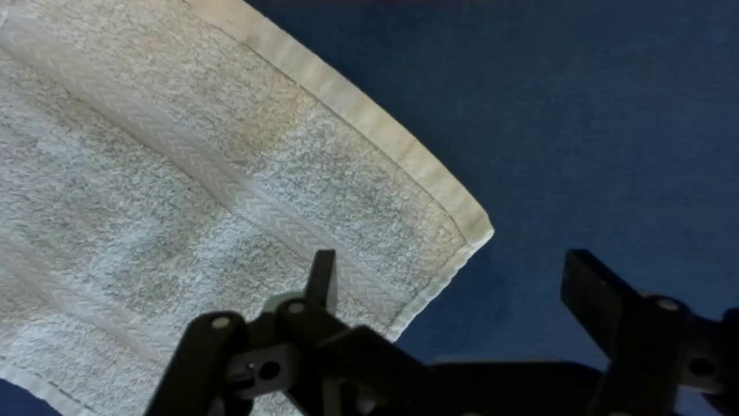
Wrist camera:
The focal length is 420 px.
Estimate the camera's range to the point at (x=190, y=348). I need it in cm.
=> Somewhere near 9.7 centimeters.
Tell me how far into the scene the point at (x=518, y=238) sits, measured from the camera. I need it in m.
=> The camera is 0.213 meters from the point at (x=518, y=238).
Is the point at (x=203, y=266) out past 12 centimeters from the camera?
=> Yes.
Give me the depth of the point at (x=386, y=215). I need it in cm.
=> Close to 20.7 centimeters.
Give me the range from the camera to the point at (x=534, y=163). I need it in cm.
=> Somewhere near 20.4 centimeters.
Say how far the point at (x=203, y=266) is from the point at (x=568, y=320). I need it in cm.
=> It comes to 18.9 centimeters.
